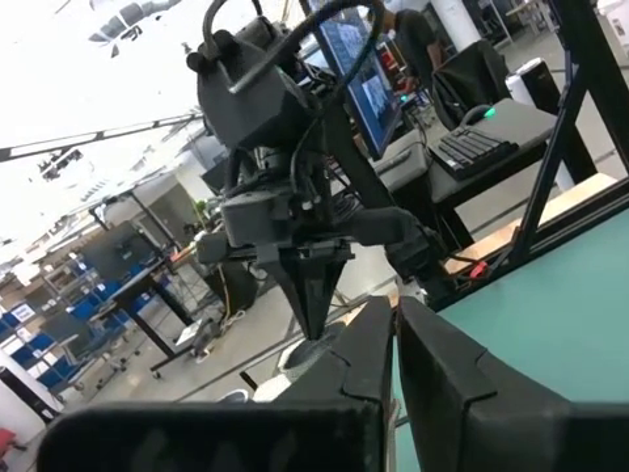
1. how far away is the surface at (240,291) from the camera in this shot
I'd say 4.60 m.
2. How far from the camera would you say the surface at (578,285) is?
The depth is 0.54 m.
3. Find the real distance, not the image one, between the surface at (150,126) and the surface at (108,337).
Approximately 2.65 m.
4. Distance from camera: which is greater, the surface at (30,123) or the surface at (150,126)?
The surface at (150,126), I'd say.
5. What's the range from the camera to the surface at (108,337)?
Approximately 5.51 m.
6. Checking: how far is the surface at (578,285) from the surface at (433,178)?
Around 0.63 m.
